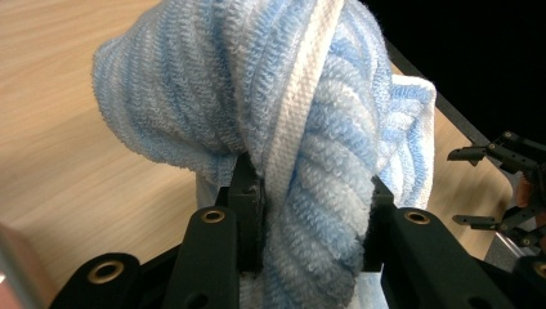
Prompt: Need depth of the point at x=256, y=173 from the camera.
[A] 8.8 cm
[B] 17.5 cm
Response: A

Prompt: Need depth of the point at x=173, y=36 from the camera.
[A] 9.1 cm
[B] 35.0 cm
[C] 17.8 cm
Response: A

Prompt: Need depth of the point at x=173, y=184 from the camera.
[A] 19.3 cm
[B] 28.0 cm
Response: B

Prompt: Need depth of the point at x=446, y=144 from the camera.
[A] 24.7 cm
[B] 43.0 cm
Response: B

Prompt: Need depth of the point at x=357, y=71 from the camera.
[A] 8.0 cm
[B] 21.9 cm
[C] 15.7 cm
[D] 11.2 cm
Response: A

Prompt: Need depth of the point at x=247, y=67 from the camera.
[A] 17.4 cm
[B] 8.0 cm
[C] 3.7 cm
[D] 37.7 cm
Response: B

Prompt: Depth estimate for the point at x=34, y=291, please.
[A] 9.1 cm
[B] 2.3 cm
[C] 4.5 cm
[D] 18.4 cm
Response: D

